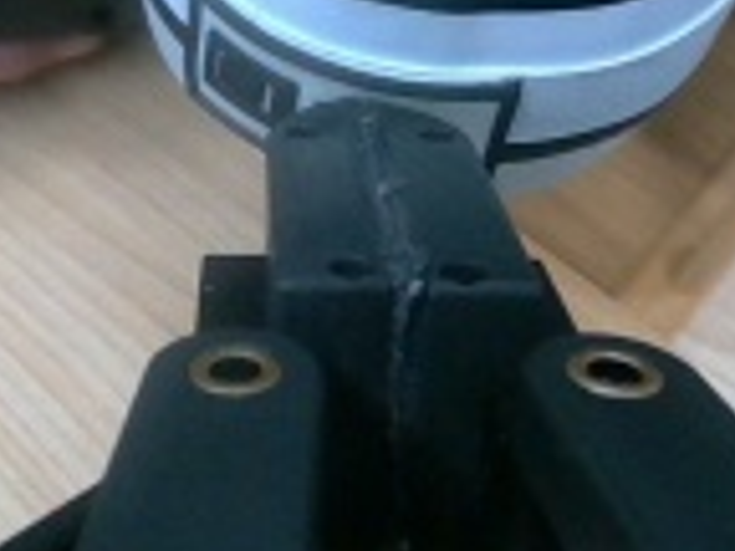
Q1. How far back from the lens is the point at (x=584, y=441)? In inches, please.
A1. Around 2.8 in

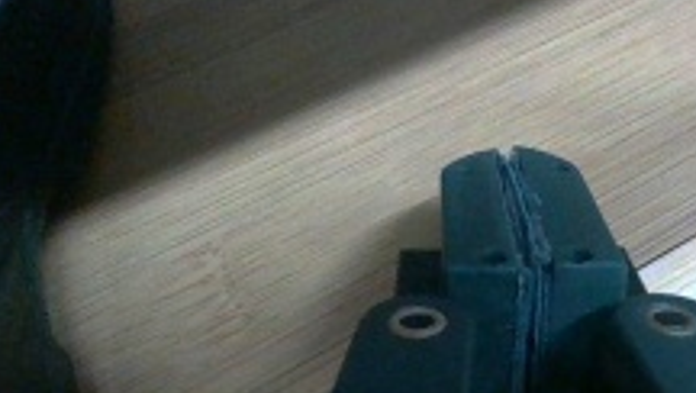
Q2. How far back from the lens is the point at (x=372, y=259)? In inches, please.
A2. Around 4.7 in

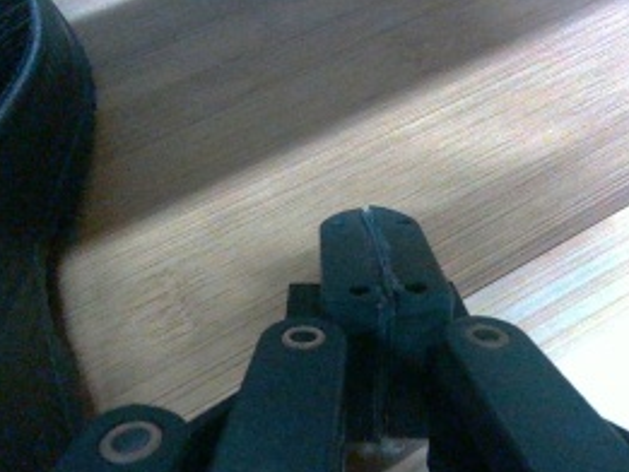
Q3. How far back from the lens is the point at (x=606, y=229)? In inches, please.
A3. Around 4.7 in

